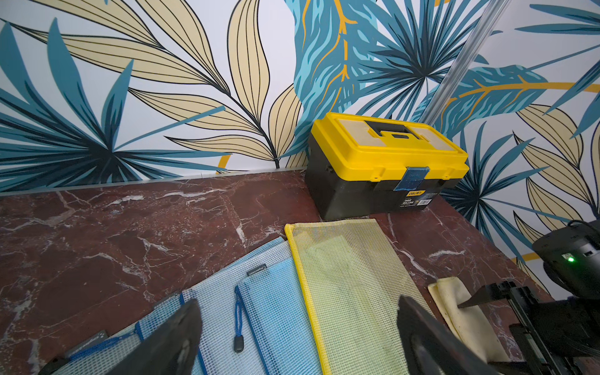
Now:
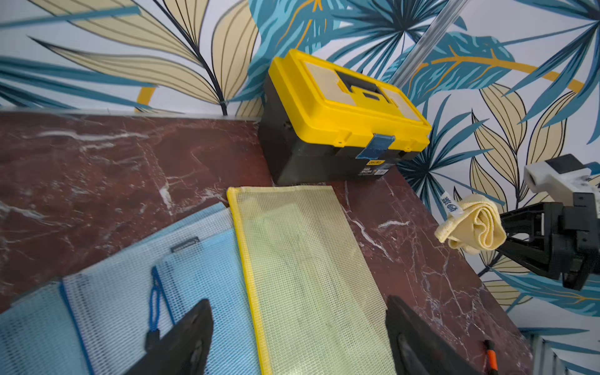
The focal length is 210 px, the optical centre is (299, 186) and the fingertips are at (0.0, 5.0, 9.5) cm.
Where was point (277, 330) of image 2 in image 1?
[336, 347]
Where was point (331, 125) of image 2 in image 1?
[366, 165]
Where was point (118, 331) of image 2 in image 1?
[216, 333]
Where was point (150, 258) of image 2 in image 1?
[233, 279]
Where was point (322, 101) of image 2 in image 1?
[356, 147]
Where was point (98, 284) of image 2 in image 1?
[202, 297]
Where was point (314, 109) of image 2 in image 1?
[349, 154]
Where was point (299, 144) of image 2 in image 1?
[341, 183]
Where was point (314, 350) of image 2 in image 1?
[373, 371]
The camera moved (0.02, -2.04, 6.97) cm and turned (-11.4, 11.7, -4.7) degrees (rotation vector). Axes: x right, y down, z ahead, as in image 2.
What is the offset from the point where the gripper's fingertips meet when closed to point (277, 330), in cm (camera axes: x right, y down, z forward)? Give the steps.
Same point in image 1: (336, 347)
Lens distortion: small
With the camera's turn undone = (336, 347) rotated by (11.4, -11.7, 4.7) degrees = (281, 288)
Parallax in y = 288 - 330 = -42 px
Pixels from centre = 288 - 186 = 102 px
Depth = (focal length × move down - pixels from centre × move ahead) / parallax = (210 × (-2.04) - 102 × 6.97) / (-42) = (-428.4 - 710.94) / (-42) = -1139.34 / (-42) = 27.1 cm
Right of the camera ≈ -2.8 cm
Down from the camera ≈ 17.4 cm
Offset = (right, down, depth) - fingertips = (-2.8, 17.4, 27.1) - (0.0, 5.0, 9.5) = (-2.8, 12.4, 17.6) cm
Between the fingers? no
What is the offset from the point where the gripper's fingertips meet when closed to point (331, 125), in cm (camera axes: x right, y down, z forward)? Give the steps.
Same point in image 1: (366, 165)
Lens distortion: small
With the camera's turn undone = (366, 165) rotated by (11.4, -11.7, 4.7) degrees = (326, 127)
Parallax in x = 326 - 331 = -5 px, too small to triangulate
Estimated depth ≈ 31.3 cm
Right of the camera ≈ 4.7 cm
Down from the camera ≈ -8.5 cm
Offset = (right, down, depth) - fingertips = (4.7, -8.5, 31.3) - (0.0, 5.0, 9.5) = (4.7, -13.5, 21.8) cm
Between the fingers? no
